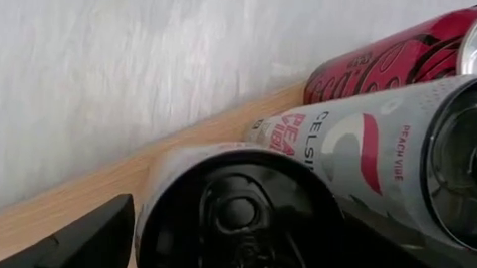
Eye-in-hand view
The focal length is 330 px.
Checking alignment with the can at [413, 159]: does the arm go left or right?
For alignment with the can at [413, 159], the direction of travel is right.
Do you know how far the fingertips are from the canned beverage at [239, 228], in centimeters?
The straight-line distance between the gripper tips and the canned beverage at [239, 228] is 1.8 centimeters.
